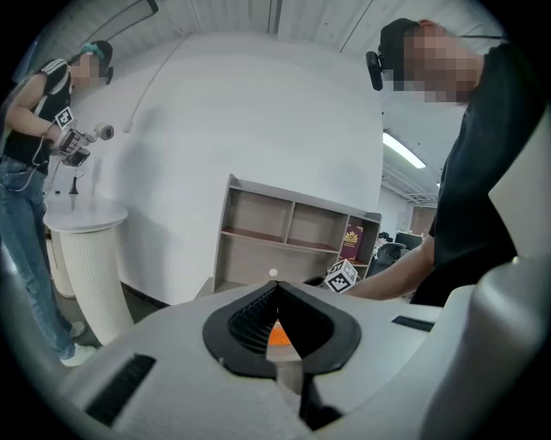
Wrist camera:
(1) What's the camera depth reading for the surface at (207, 317)?
Solution: 54 mm
(2) distance camera the surface at (392, 168)
Solution: 2479 mm
(3) How far away from the viewer does the surface at (244, 154) sit?
Solution: 675 mm
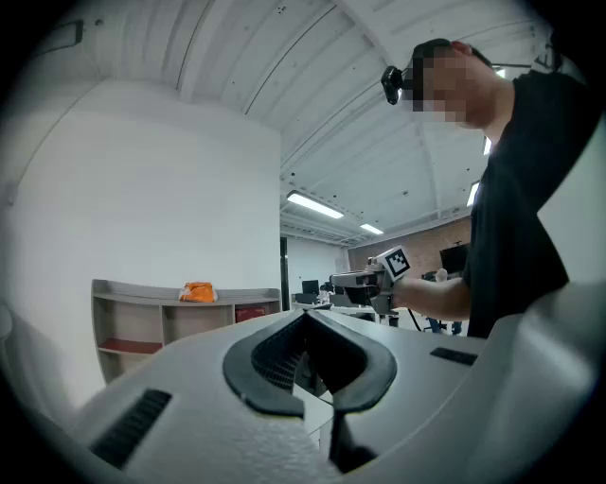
(4) What's the camera depth reading for the surface at (364, 217)?
Solution: 3786 mm
(5) distance camera the surface at (284, 111)
Solution: 1140 mm
(6) How far away from the viewer does the surface at (203, 223) sit?
Solution: 699 mm
